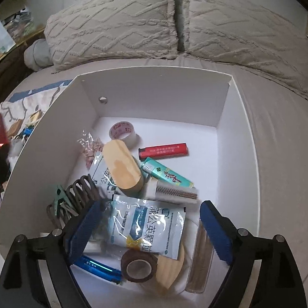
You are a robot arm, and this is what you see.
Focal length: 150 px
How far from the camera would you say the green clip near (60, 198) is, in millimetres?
157 mm

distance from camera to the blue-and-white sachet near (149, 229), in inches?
6.0 in

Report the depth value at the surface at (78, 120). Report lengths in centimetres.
24.4 cm

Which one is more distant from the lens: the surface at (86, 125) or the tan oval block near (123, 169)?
the surface at (86, 125)

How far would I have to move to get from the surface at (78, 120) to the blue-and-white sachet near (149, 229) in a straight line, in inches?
8.8 in

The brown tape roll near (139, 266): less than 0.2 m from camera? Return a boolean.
true

